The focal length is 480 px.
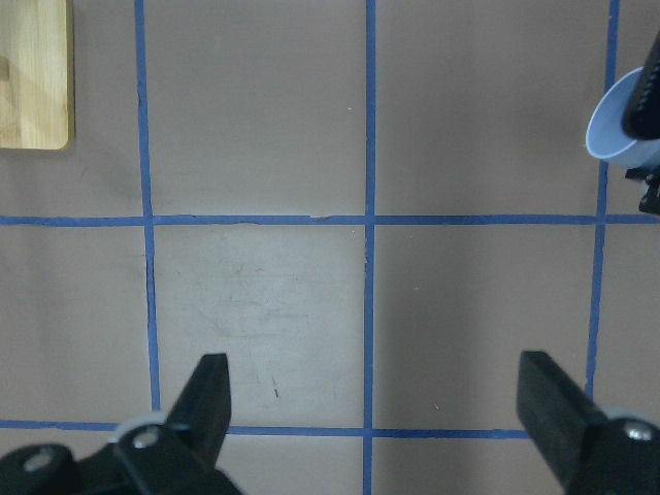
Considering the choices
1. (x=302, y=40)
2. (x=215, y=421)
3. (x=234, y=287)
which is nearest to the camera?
(x=215, y=421)

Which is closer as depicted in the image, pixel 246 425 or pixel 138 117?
pixel 138 117

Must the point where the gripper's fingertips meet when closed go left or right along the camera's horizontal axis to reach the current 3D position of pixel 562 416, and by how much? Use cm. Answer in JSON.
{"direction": "right", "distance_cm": 4.2}

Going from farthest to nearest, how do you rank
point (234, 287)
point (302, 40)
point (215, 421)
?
1. point (234, 287)
2. point (302, 40)
3. point (215, 421)

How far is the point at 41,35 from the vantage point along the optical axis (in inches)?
19.72

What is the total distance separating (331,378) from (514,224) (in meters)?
0.259

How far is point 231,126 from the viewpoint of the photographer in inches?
20.05

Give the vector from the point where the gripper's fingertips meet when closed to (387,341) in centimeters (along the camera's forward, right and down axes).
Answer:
(36.9, 4.2, 6.7)

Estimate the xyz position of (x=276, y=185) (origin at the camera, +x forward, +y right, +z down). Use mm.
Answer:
(514, -65, -65)

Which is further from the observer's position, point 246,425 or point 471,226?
point 246,425

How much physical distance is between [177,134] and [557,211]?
408 mm

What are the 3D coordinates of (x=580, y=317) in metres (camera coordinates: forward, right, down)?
(0.516, 0.259, 0.077)

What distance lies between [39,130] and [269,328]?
324mm

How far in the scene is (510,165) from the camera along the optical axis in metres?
0.502

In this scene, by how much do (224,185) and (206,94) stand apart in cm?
9.6

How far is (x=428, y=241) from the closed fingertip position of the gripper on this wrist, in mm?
367

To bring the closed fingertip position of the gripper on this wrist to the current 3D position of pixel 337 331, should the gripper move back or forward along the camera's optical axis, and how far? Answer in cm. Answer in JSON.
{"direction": "forward", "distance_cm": 37.0}

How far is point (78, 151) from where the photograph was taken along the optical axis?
519 mm

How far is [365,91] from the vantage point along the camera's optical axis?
19.66 inches

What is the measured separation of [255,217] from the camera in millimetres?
519

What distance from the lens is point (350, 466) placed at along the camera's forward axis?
547 mm

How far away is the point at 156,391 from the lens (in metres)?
0.546

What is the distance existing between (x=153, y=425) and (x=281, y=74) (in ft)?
1.484

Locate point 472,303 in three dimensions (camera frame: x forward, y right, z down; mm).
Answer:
(520, 145, 62)

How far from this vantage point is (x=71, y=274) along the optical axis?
53.5 centimetres

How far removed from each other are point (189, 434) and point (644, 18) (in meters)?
0.571
